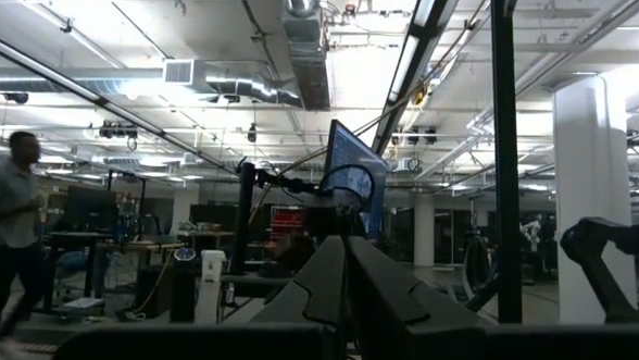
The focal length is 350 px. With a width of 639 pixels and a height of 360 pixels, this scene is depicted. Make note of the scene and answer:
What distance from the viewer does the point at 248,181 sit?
4.103 feet

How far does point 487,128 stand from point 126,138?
16.779 feet

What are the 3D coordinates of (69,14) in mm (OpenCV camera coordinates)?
(-2225, -1465, 3093)

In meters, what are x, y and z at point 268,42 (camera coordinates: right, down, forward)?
(-0.488, -1.312, 3.399)

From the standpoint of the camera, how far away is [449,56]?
3504mm

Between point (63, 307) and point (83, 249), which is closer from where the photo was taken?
point (63, 307)

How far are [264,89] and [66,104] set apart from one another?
2.992 m

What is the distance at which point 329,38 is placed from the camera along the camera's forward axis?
325.6 cm

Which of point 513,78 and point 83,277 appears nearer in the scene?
point 513,78

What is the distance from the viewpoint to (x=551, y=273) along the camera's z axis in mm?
5029

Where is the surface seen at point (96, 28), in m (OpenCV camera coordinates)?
(-2.083, -1.406, 3.249)

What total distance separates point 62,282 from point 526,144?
6.136 metres

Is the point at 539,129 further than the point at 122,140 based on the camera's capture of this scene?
No

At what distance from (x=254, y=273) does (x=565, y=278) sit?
382.6 cm

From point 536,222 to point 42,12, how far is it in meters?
6.365

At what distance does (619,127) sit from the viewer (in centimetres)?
353.6

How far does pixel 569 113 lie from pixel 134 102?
5.087 metres

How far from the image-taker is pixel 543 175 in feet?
17.536

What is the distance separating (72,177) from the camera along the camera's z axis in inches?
203.43

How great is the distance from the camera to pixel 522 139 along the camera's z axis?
5019 millimetres

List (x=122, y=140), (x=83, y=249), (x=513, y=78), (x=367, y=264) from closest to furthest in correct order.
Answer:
(x=367, y=264) → (x=513, y=78) → (x=83, y=249) → (x=122, y=140)

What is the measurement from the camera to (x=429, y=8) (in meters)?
2.380

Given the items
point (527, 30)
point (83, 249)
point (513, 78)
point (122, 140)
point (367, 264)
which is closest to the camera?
point (367, 264)
